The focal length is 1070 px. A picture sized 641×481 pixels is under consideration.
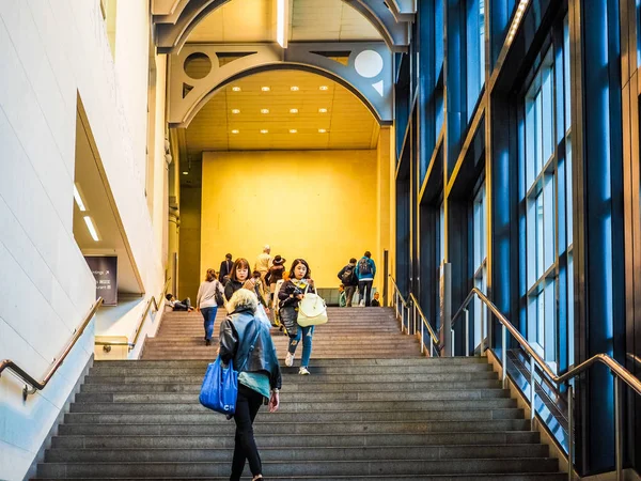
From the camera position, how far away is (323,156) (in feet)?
121

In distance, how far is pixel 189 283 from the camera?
134 feet

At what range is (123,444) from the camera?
9.09 metres

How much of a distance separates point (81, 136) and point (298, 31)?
14691 millimetres

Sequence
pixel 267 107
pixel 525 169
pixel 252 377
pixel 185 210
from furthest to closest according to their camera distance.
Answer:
1. pixel 185 210
2. pixel 267 107
3. pixel 525 169
4. pixel 252 377

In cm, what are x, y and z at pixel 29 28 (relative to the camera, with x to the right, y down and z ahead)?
(-228, -166, 835)

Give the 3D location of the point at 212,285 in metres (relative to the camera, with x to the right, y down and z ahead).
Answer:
(-1.76, 0.74, 17.28)

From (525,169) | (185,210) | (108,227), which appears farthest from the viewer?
(185,210)

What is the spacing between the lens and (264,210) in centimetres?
3681

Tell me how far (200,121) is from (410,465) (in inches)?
1052

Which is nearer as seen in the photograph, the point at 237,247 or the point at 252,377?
the point at 252,377

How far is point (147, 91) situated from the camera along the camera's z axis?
22.2 m

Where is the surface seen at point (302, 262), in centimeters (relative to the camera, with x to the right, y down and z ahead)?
(-20, 25, 1238)

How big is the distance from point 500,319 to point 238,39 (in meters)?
17.6

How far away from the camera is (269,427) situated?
9461mm

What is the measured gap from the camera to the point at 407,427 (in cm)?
956

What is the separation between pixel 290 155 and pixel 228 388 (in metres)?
29.7

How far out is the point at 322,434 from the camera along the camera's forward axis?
30.1 ft

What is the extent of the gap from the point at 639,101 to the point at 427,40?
13.7m

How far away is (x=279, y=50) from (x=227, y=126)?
817 cm

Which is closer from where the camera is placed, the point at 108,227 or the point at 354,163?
the point at 108,227

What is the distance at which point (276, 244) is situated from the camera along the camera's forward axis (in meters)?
36.6

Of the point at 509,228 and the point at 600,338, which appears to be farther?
the point at 509,228
